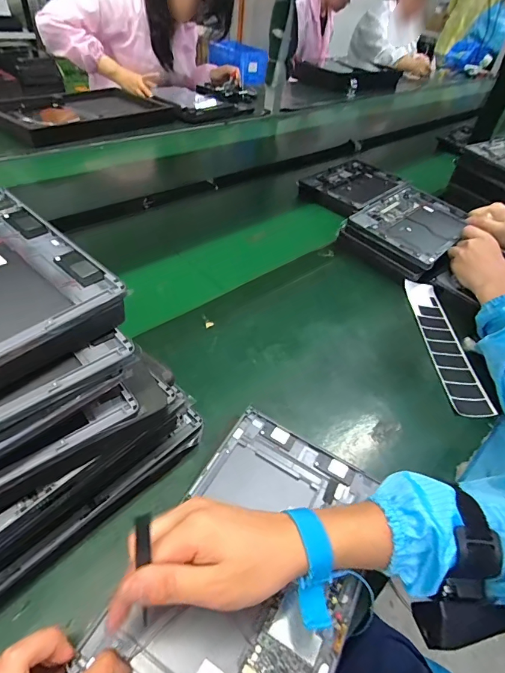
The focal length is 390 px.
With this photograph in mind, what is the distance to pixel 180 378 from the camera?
1.608 feet

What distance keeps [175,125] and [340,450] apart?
105.3 cm

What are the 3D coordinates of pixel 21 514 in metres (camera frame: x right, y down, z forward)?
(-0.157, 0.121, 0.263)

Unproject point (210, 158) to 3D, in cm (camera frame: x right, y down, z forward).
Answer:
(-15.5, -65.3, 141.8)

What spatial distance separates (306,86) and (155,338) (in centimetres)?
166.0

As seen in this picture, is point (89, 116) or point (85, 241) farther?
point (89, 116)

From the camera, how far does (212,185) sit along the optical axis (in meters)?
0.856

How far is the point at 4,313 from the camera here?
0.256 m

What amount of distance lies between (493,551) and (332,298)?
0.397 meters

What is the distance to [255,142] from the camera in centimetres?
130.9

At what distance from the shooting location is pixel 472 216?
67.2cm

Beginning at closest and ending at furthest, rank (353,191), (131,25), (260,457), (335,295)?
(260,457)
(335,295)
(353,191)
(131,25)

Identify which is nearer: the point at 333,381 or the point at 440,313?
the point at 333,381

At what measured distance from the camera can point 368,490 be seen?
383 millimetres

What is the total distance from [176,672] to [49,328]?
10.20 inches

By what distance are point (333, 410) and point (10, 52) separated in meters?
2.761

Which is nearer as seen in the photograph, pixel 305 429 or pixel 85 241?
pixel 305 429

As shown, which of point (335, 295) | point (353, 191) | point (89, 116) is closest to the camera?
point (335, 295)

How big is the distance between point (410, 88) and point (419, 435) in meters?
2.039

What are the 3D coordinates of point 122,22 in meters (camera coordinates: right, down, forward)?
(-0.369, -0.895, 1.102)

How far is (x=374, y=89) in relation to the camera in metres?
1.666

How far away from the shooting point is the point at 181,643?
0.289m

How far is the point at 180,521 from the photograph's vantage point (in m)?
0.252
